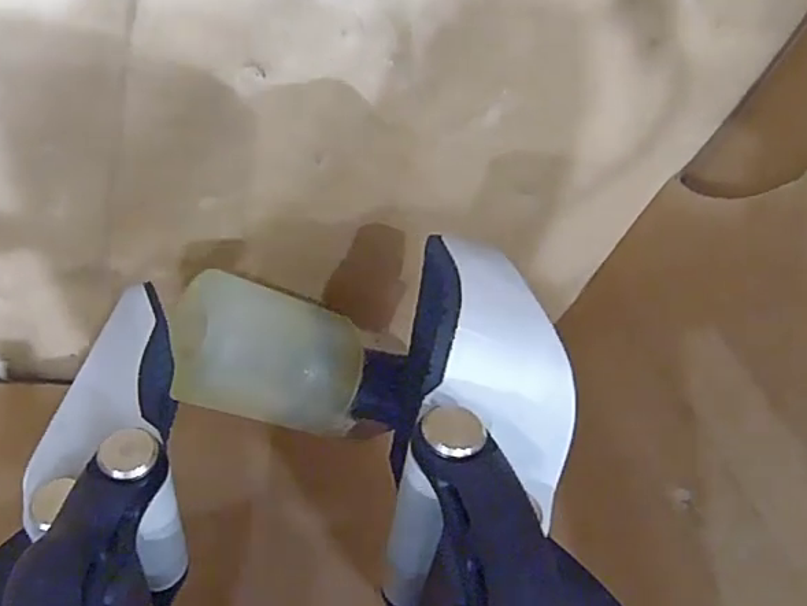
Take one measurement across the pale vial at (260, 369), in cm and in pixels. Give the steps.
Physical size ≈ 2.5 cm
Edge pixels: (249, 419), (280, 289)
Apparent size = √((280 - 249)² + (419 - 289)²) = 134 px
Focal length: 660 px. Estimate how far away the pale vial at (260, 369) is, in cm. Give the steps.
Depth = focal length · physical size / apparent size = 660 · 2.5 / 134 = 12.3 cm
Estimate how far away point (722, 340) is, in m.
0.119
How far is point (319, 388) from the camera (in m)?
0.123
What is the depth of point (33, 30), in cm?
9.8
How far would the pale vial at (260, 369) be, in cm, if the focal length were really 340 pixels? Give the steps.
Depth = focal length · physical size / apparent size = 340 · 2.5 / 134 = 6.3 cm
